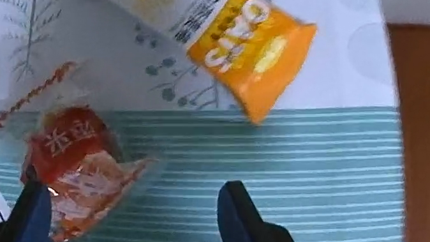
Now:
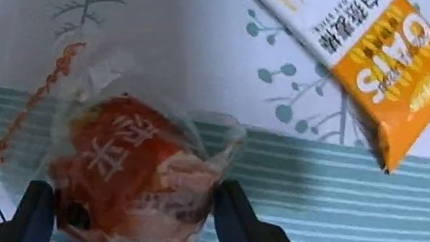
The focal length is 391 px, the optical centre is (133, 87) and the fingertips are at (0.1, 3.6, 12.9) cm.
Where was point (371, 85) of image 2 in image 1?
[218, 60]
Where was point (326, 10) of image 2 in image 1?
[179, 14]
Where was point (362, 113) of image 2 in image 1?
[224, 83]
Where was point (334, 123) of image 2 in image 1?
[209, 95]
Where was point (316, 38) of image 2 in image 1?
[172, 36]
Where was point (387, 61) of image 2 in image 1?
[231, 40]
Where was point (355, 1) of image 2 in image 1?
[202, 1]
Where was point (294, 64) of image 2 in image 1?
[173, 58]
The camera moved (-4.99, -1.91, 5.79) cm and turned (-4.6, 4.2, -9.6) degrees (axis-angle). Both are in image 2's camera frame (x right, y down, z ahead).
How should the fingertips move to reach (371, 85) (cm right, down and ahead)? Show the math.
In image 1: (218, 60)
Lens distortion: too large to triangulate
Depth by eye ≈ 11.0 cm
Right of the camera ≈ 7.7 cm
Down from the camera ≈ -0.1 cm
Offset = (right, down, depth) - fingertips = (7.7, -0.1, 11.0) - (0.1, 3.6, 12.9) = (7.6, -3.7, -1.9) cm
Between the fingers? no
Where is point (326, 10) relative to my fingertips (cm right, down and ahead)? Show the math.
In image 1: (179, 14)
Lens distortion: too large to triangulate
Depth by eye ≈ 11.8 cm
Right of the camera ≈ 6.5 cm
Down from the camera ≈ -2.6 cm
Offset = (right, down, depth) - fingertips = (6.5, -2.6, 11.8) - (0.1, 3.6, 12.9) = (6.4, -6.2, -1.1) cm
Between the fingers? no
